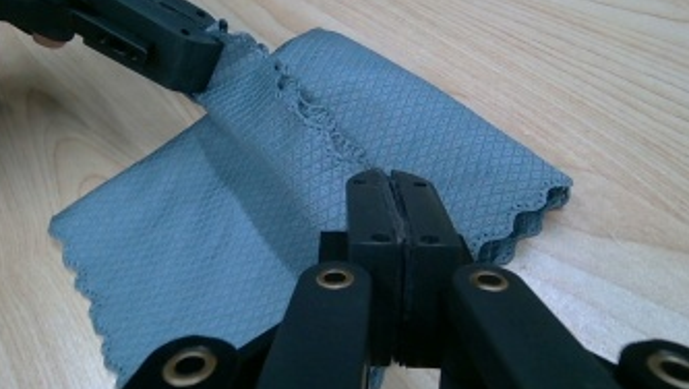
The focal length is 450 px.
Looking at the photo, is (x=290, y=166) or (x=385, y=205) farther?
(x=290, y=166)

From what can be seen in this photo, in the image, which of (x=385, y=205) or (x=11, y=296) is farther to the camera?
(x=11, y=296)

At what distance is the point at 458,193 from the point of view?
0.119m

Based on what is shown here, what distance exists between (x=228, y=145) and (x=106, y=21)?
52mm

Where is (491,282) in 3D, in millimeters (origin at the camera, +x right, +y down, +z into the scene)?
(24, 14, 72)

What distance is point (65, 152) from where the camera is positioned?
0.616ft

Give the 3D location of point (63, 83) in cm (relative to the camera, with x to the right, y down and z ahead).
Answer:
(-13.5, -5.3, 21.5)

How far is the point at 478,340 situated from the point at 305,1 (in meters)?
0.207

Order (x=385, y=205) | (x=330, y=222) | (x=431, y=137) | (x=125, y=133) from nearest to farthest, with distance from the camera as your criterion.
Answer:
(x=385, y=205)
(x=330, y=222)
(x=431, y=137)
(x=125, y=133)

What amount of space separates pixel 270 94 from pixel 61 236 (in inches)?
3.67

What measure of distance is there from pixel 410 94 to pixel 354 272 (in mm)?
91

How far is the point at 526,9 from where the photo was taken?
7.81 inches

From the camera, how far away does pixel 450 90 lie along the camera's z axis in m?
0.177

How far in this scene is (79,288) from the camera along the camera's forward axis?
14.8 centimetres

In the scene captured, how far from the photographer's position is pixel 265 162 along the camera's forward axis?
0.426 ft

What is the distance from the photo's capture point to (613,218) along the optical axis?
13.6 cm

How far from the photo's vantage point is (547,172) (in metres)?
0.115

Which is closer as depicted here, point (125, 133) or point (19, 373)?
point (19, 373)

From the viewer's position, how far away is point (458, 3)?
20.8 centimetres

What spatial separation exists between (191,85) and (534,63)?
0.431 feet

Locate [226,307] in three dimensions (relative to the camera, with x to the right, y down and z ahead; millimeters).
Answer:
(-33, 31, 125)

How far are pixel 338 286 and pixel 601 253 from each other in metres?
0.098

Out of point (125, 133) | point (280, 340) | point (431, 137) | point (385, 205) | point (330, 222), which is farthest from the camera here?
point (125, 133)
